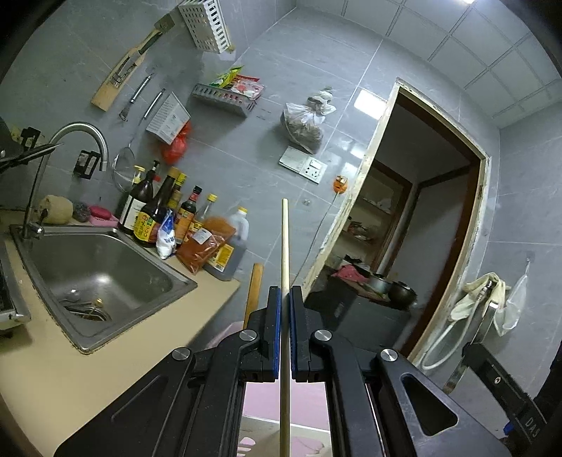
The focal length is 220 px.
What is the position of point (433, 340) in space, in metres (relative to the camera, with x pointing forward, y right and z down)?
(0.769, 0.732, 0.498)

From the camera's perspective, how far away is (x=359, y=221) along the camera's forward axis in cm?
213.3

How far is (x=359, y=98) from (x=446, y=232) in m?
1.108

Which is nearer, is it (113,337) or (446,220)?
(113,337)

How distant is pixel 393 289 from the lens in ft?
4.281

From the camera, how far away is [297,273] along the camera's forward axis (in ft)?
2.632

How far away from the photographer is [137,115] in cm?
49.6

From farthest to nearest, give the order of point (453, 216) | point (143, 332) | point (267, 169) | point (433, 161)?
point (433, 161)
point (453, 216)
point (267, 169)
point (143, 332)

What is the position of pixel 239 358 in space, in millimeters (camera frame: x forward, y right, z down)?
(66, -15, 43)

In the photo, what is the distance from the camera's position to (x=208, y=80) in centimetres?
72.3

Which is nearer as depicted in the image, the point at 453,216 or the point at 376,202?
the point at 453,216

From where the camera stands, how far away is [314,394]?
0.319m

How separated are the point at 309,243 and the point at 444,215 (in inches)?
49.76

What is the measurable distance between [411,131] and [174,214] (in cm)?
185.8

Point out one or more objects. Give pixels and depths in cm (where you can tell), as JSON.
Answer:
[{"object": "oil jug", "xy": [231, 246], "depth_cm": 69.3}, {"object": "pale wooden chopstick", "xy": [284, 246]}, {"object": "faucet", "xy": [84, 126]}, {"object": "beige counter", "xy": [70, 379]}, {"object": "doorway", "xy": [421, 210], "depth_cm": 169.2}, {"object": "steel sink", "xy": [98, 277], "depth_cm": 46.6}]

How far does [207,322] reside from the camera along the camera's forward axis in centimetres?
41.4

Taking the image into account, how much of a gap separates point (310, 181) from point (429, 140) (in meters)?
1.428

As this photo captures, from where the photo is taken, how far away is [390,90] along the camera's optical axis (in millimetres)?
784
